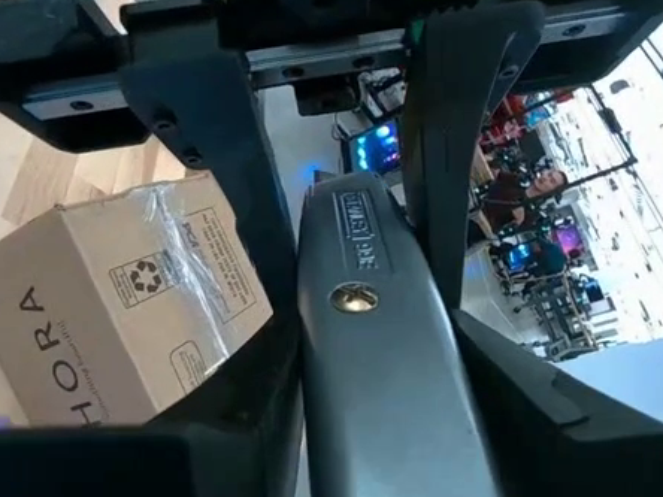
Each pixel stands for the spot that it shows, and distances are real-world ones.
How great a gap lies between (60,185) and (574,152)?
4.410 m

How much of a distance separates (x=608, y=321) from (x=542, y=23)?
478.5 centimetres

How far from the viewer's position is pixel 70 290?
311 mm

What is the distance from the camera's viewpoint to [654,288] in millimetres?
3988

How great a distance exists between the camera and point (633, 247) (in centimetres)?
404.7

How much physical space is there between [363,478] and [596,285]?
478.4 centimetres

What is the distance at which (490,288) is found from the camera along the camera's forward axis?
5.073 meters

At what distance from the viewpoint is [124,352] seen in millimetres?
308

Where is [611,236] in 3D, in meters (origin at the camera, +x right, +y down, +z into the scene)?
(2.393, -0.102, 4.124)

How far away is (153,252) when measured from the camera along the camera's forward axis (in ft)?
1.155

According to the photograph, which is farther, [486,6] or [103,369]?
[103,369]

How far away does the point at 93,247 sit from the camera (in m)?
0.310

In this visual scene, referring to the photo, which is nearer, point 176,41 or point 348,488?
point 348,488

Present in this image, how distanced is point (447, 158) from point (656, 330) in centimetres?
476.9

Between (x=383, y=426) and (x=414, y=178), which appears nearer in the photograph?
(x=383, y=426)

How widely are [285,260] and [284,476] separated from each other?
55 millimetres

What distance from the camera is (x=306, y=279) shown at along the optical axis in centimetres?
10.0

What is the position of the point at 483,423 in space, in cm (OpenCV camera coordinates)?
(2.3, 2.7, 7.4)

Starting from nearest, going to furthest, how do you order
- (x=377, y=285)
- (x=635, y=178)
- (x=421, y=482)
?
(x=421, y=482) → (x=377, y=285) → (x=635, y=178)

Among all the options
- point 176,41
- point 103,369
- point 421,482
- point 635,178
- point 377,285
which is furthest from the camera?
point 635,178

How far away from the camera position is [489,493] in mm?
66

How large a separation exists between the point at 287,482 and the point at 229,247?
0.366 metres

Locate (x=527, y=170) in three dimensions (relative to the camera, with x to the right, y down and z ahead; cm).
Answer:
(152.9, -60.4, 377.1)
